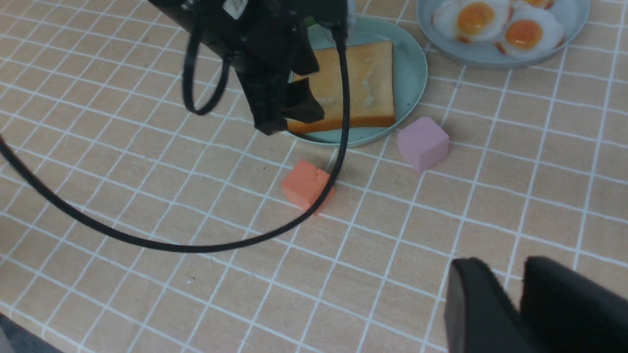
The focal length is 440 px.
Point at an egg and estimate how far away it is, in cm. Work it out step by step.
Position in the image: (469, 21)
Opposite edges: (432, 21), (508, 21)
Size in pixels = 508 − 432 = 76 px
True size ≈ 8.6 cm
Distance from the camera = focal length × true size / size in pixels = 440 × 8.6 / 76 = 49.8 cm
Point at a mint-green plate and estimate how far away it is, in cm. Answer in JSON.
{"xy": [374, 30], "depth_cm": 54.7}
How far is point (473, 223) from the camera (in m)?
0.413
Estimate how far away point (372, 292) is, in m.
0.397
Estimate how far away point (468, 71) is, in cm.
50.4
